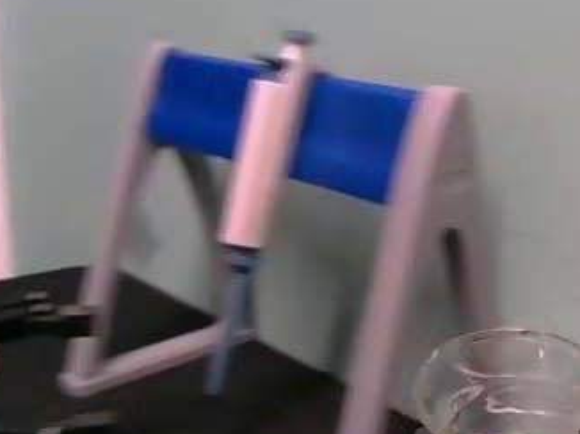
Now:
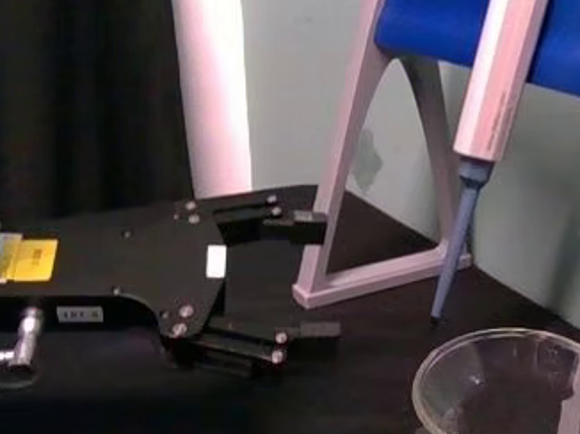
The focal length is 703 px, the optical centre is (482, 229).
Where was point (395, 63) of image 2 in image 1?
[166, 151]
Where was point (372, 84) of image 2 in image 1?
[141, 171]
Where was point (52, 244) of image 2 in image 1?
out of view
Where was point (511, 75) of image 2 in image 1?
[270, 173]
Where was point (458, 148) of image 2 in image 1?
[222, 237]
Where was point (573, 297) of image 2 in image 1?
[348, 361]
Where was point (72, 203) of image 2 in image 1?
out of view
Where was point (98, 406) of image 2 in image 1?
out of view
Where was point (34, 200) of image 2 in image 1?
out of view
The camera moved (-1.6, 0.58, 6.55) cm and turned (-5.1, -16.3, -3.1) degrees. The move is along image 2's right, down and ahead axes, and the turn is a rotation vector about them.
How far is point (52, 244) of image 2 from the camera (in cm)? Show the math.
In image 1: out of view, so can't triangulate
Estimated depth ~ 31.0 cm
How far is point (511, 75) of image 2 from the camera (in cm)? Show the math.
In image 1: (270, 173)
Lens distortion: small
Corrected for the turn = (270, 173) rotated by (5.1, 16.3, 3.1) degrees = (480, 107)
Shift in y = 107 - 75 = 32 px
Pixels from centre = 107 - 229 = -122 px
Depth = (focal length * move down - pixels from centre * move ahead) / shift = (703 * 0.58 - (-122) * 6.55) / 32 = (407.74 - (-799.1)) / 32 = 1206.84 / 32 = 37.7 cm
